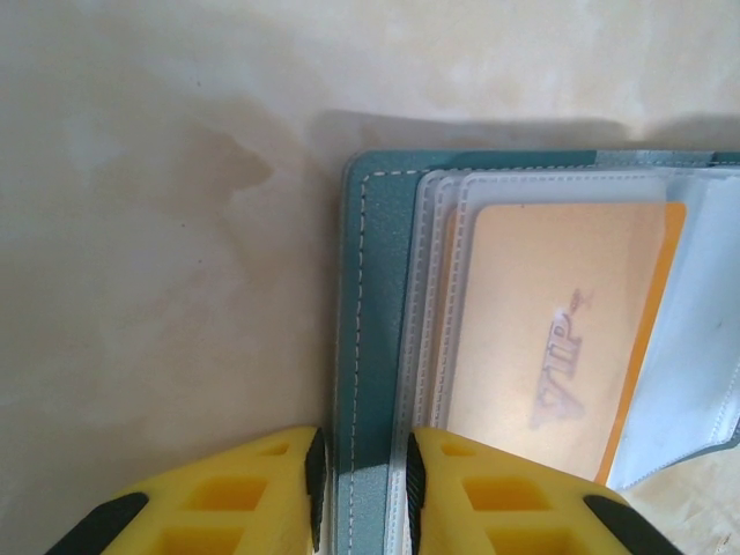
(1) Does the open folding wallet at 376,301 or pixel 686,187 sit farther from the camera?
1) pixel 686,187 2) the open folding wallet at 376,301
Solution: 1
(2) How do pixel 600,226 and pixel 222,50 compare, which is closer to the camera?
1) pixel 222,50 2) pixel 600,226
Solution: 1
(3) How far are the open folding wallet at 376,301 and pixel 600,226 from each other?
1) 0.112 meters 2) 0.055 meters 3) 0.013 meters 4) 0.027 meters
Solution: 2
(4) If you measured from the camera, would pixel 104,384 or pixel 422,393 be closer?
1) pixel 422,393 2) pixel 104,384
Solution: 2
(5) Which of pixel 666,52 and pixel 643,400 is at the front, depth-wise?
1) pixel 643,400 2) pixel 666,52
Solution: 2
